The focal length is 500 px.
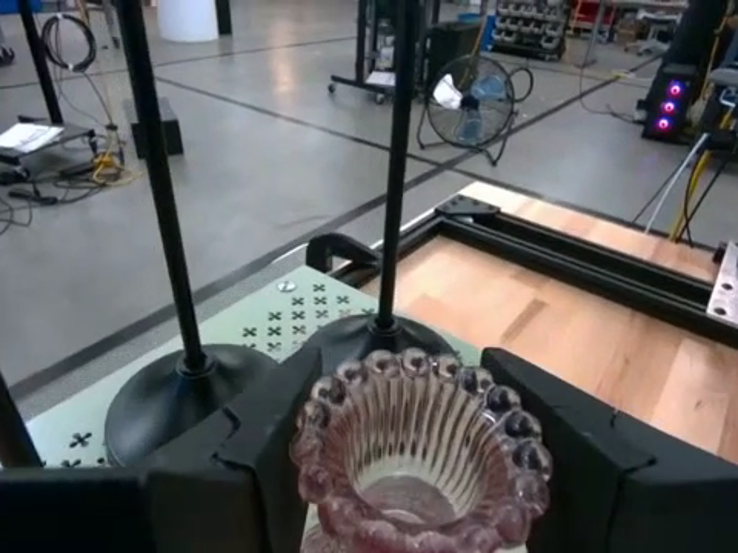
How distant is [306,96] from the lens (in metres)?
3.970

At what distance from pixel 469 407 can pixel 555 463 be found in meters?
0.016

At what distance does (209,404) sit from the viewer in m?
0.165

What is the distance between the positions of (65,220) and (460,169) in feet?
6.746

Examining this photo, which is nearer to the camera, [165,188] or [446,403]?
[446,403]

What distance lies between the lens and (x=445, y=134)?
3162mm

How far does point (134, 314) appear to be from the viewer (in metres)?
1.734

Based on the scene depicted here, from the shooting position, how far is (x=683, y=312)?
1.473 ft

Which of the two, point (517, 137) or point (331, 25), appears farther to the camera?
point (331, 25)

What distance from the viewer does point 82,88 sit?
3.617 meters

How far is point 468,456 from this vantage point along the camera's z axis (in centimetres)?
8.4

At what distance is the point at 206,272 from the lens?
6.412ft

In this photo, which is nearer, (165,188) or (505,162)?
(165,188)

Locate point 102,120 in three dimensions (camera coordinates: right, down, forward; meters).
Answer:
(-1.739, -1.017, 3.193)

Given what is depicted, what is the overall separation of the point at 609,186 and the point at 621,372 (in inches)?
104.81

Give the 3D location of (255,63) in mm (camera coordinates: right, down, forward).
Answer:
(-1076, -2021, 4708)

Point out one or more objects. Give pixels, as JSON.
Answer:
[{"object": "pink glass holder", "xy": [409, 446]}]

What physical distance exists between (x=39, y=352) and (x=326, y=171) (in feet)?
5.543
